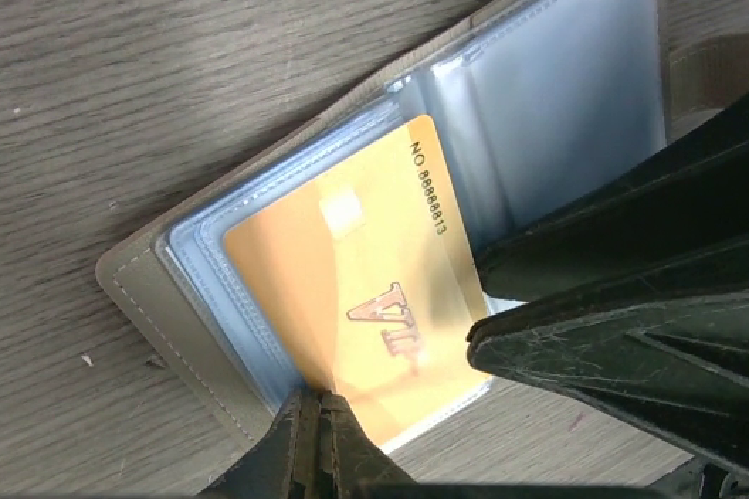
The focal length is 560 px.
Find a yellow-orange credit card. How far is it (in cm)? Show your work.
Pixel: (358, 267)
Opposite edges: (288, 351), (467, 242)
Size in the image = √((467 − 288)² + (351 − 242)²) = 210 px
Actual size ≈ 5.3 cm
Distance = focal length × actual size ÷ size in the image = 560 × 5.3 ÷ 210 = 14.1 cm
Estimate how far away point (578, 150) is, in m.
0.15
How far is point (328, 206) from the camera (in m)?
0.12
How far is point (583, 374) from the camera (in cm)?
13.2
